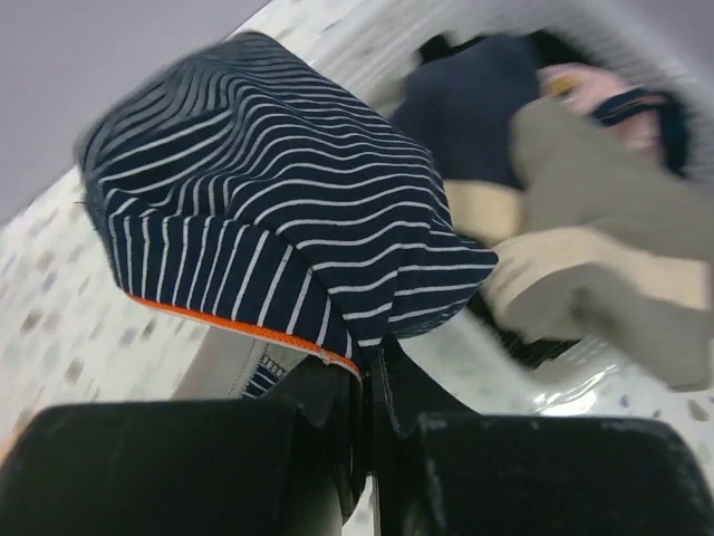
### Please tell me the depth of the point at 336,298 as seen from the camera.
4.3in.

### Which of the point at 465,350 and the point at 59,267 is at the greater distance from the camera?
The point at 59,267.

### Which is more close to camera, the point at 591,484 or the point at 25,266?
The point at 591,484.

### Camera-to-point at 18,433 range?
18.6in.

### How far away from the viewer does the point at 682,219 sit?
11.9in.

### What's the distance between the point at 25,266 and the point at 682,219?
25.8in.

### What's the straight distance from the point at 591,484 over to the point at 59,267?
23.6in.

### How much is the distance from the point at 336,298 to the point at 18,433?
21.5in.

